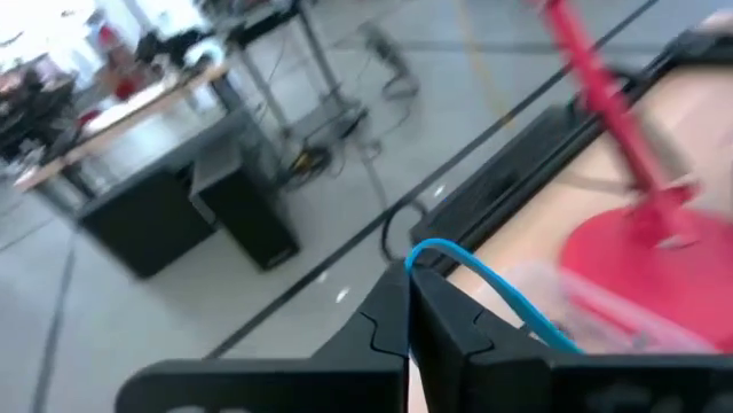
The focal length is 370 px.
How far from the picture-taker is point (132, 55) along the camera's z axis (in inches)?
93.87

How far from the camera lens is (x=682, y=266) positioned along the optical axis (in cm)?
28.5

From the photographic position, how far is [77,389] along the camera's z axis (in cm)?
172.5

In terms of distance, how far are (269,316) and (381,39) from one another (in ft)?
7.458

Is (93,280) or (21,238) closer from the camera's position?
(93,280)

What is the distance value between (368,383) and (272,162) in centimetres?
271.9

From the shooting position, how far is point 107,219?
1.985m

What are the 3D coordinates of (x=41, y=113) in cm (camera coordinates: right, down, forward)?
(-187.8, -55.9, 210.2)

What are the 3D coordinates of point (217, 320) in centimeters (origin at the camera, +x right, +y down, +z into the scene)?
(-72.3, 52.0, 175.0)

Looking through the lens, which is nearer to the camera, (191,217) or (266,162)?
(191,217)

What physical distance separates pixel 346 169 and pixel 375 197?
0.453 metres

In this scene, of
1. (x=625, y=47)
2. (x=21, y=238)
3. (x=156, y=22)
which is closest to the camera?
(x=625, y=47)

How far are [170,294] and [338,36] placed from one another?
12.526 ft

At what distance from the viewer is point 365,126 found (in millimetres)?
2775

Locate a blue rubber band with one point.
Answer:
(495,282)

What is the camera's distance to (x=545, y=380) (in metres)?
0.036

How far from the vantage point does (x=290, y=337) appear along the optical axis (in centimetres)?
151.5

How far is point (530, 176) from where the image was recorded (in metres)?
0.450
